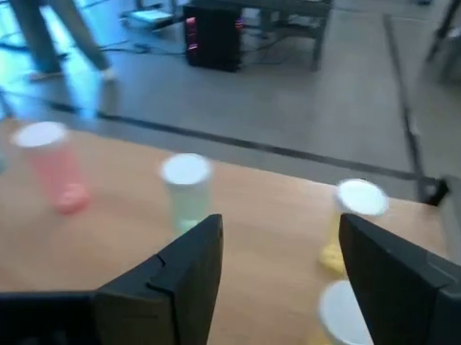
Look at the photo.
In which direction, right or left, would the small yellow bottle at column 360, row 197 travel across the frame if it were taken away from the middle?
Right.

If the small yellow bottle at column 360, row 197 were pushed straight toward the cap at column 185, row 168, which way would it move from the camera's view, left or right?
Left.

